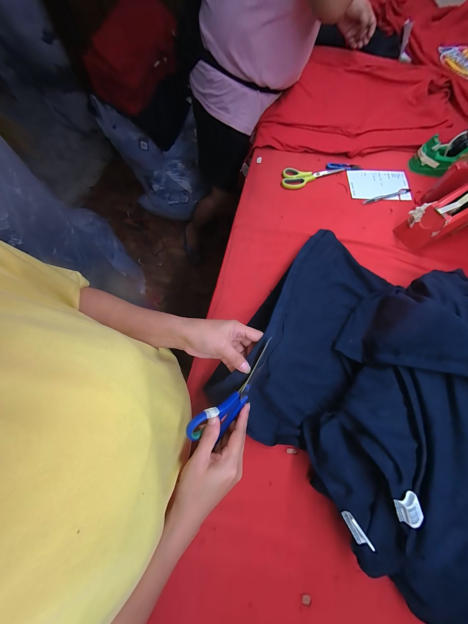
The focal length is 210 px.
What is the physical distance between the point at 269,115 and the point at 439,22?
82.5cm

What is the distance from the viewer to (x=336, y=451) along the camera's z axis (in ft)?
1.00

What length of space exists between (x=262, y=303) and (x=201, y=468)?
0.31 meters

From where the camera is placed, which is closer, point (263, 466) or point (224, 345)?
point (224, 345)

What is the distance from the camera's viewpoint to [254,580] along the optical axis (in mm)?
313

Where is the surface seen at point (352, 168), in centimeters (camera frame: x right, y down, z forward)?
(34.3, -41.7, 59.9)

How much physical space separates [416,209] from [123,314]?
0.64 meters

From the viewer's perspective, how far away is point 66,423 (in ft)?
0.54

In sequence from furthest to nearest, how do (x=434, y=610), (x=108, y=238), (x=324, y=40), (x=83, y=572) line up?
1. (x=108, y=238)
2. (x=324, y=40)
3. (x=434, y=610)
4. (x=83, y=572)

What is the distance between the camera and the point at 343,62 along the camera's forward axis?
0.70 m

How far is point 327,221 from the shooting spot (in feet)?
1.75

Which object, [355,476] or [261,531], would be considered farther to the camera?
[261,531]

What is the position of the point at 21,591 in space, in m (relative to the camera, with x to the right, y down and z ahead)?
(-0.121, 0.159, 0.117)

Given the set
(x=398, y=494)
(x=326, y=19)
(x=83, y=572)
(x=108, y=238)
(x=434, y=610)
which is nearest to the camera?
(x=83, y=572)

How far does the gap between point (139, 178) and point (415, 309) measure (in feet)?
4.88

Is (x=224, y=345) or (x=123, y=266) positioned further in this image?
(x=123, y=266)

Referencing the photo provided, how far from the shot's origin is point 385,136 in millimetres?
624

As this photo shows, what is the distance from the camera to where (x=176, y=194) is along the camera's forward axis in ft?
4.30

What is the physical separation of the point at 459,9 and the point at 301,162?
3.057 feet

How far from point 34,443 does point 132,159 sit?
1434 mm

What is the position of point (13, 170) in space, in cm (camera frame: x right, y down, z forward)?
(-41.7, -26.9, 39.0)

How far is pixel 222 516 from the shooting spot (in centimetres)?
33.8

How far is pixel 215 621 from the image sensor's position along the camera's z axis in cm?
29.8
